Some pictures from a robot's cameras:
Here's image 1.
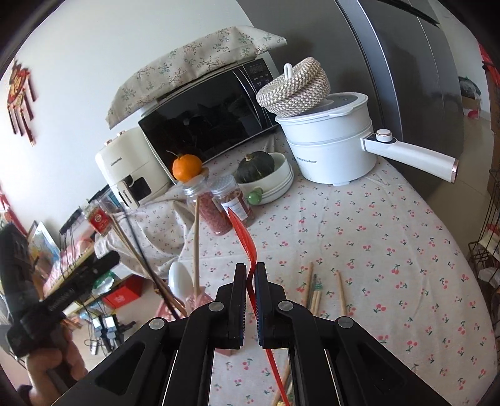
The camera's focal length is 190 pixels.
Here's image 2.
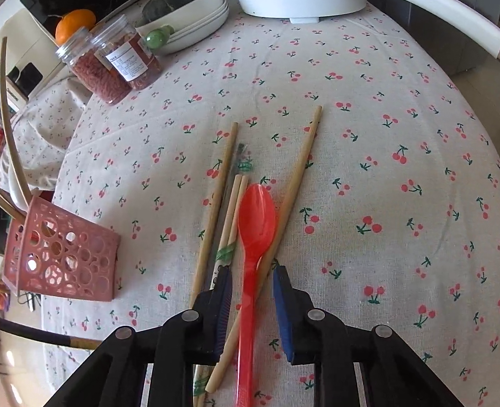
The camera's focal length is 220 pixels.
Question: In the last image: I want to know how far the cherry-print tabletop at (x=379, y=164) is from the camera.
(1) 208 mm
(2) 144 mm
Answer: (2)

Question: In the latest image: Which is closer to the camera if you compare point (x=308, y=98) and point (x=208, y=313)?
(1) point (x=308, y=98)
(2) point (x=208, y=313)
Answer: (2)

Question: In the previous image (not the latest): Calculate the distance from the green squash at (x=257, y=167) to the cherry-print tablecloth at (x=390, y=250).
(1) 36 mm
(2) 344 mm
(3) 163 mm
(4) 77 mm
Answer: (2)

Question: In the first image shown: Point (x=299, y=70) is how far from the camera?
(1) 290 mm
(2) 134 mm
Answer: (1)

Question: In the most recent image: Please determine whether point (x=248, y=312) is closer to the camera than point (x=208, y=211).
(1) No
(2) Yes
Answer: (2)

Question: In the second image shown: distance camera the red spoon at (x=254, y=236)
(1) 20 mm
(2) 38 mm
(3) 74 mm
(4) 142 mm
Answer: (4)

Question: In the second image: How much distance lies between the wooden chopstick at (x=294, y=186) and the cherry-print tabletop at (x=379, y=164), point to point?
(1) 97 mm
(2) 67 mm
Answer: (2)

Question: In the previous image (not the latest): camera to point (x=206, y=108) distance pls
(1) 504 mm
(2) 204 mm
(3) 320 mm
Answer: (1)

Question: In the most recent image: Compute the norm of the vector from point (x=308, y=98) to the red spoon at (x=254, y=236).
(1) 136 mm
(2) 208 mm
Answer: (1)

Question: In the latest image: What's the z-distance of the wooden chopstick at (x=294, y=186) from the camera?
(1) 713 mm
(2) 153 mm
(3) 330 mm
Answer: (2)

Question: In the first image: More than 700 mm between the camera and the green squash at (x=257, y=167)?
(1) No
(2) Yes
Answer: (1)

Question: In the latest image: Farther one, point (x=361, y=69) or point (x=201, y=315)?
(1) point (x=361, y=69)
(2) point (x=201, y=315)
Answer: (1)

